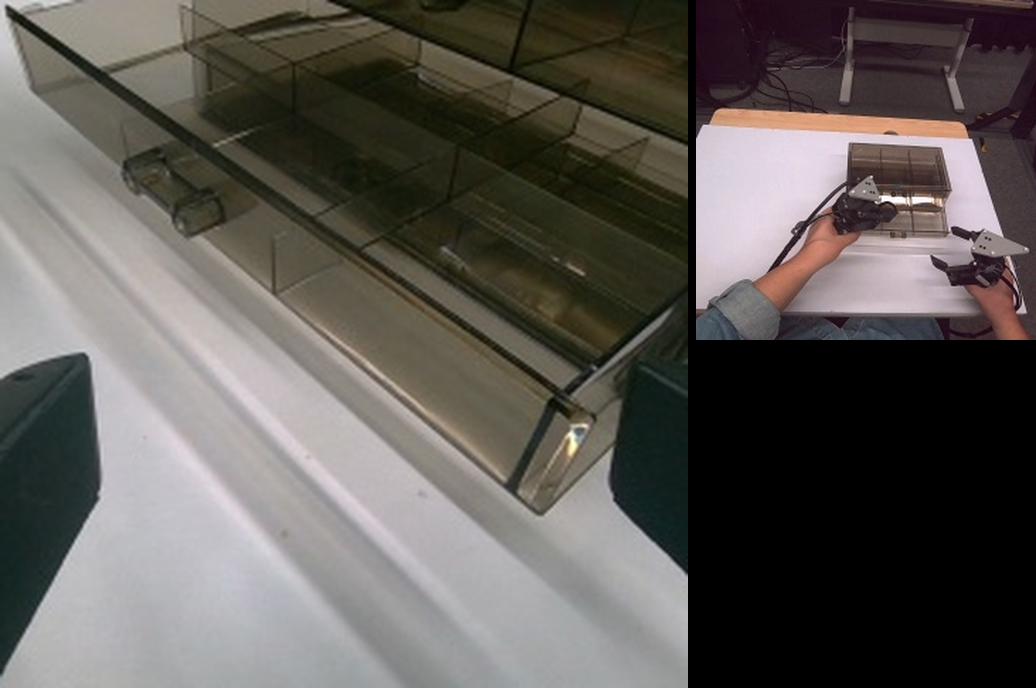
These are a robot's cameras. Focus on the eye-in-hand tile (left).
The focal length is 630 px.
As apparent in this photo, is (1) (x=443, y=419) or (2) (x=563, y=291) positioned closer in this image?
(1) (x=443, y=419)

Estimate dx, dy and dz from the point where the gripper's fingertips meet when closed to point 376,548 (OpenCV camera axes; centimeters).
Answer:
(0.6, 4.0, 2.8)

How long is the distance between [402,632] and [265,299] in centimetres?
10.9

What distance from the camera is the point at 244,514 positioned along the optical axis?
14.2cm

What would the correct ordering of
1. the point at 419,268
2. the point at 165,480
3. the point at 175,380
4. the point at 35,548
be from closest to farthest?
the point at 35,548 < the point at 165,480 < the point at 175,380 < the point at 419,268

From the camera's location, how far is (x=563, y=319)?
190mm

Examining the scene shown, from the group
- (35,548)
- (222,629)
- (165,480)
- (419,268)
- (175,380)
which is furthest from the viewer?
(419,268)

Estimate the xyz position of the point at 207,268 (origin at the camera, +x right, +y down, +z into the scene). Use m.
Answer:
(-0.046, -0.026, 0.207)

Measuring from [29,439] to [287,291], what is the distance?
0.296 feet

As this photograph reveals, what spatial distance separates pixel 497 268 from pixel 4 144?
0.21 metres

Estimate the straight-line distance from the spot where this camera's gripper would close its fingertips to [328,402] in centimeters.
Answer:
5.9

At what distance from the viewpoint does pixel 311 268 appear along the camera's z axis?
0.14 meters

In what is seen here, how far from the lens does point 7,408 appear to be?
6.6 cm

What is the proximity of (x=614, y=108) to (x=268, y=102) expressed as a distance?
0.13 metres

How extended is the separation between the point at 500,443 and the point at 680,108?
0.09m

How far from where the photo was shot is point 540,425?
0.349 ft

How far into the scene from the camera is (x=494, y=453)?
0.12m

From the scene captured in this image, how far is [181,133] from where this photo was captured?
15.2 cm

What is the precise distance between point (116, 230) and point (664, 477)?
190 millimetres

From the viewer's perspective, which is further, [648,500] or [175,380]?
[175,380]

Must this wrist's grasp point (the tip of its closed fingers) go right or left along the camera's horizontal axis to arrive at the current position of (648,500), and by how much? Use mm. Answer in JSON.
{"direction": "right", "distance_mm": 39}

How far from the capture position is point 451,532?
147 millimetres

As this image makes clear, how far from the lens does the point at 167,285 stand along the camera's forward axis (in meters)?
0.20

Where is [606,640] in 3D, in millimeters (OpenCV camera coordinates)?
(54, 62, 133)

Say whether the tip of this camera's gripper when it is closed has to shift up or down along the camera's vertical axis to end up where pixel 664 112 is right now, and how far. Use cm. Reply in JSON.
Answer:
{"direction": "up", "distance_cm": 6.0}

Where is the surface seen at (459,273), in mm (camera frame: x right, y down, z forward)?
(38, -23, 210)

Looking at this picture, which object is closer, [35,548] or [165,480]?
[35,548]
